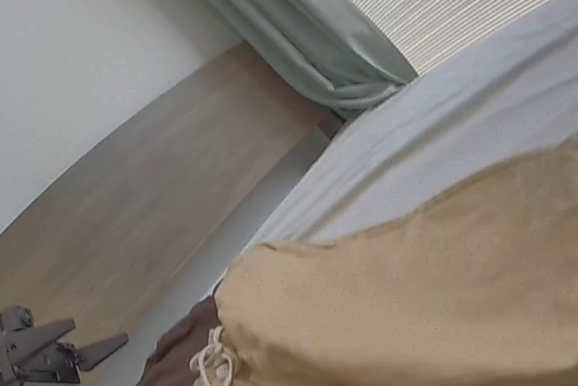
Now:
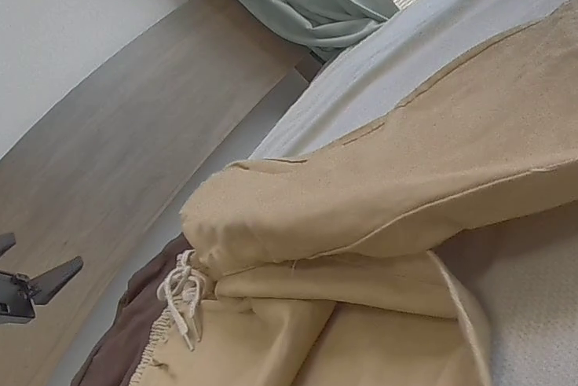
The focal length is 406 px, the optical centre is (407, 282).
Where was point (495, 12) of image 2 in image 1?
[509, 118]
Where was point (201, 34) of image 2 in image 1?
[227, 90]
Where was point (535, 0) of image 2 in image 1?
[546, 115]
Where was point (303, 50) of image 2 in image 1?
[325, 110]
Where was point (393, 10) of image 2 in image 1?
[412, 76]
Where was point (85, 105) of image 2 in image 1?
[115, 156]
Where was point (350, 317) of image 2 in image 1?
out of view
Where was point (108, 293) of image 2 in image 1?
[129, 339]
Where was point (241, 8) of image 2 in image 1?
[267, 66]
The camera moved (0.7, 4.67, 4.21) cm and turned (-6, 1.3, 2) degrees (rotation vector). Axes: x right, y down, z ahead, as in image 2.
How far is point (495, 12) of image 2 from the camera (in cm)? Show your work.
In image 1: (509, 118)
Lens distortion: too large to triangulate
Depth ≈ 36.3 cm
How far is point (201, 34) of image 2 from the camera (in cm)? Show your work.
In image 1: (227, 90)
Lens distortion: too large to triangulate
Depth ≈ 101.3 cm
